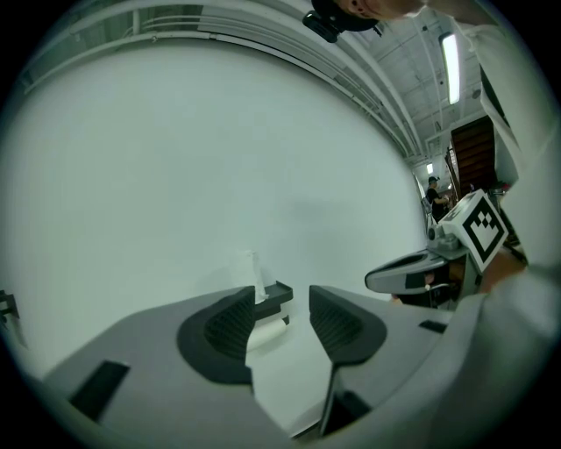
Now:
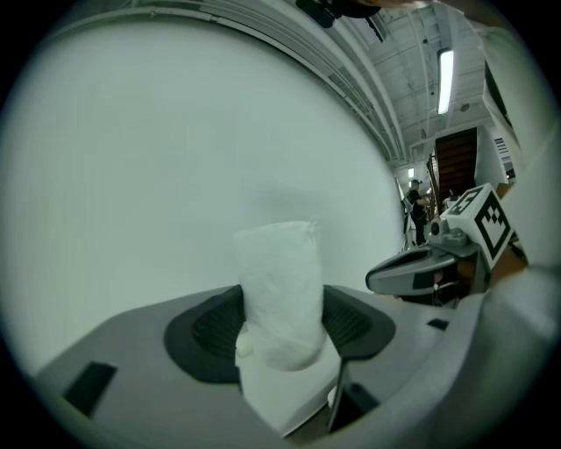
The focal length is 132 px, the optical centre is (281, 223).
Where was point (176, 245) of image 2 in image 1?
[195, 253]
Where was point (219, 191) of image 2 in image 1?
[231, 205]
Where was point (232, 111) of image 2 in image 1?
[240, 129]
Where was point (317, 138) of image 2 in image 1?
[325, 144]
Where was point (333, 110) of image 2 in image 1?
[341, 113]
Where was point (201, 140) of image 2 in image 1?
[213, 160]
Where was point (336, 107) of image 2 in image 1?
[344, 109]
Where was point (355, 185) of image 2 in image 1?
[368, 187]
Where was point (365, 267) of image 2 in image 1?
hidden
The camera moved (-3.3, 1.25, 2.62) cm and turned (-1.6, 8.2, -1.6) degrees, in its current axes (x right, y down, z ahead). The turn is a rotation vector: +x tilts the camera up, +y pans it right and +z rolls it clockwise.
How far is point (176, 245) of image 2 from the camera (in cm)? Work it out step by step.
In image 1: (195, 253)
Lens distortion: too large to triangulate
Depth ≈ 21.3 cm
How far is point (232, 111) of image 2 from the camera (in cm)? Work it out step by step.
In image 1: (240, 129)
Lens distortion: too large to triangulate
Depth ≈ 32.0 cm
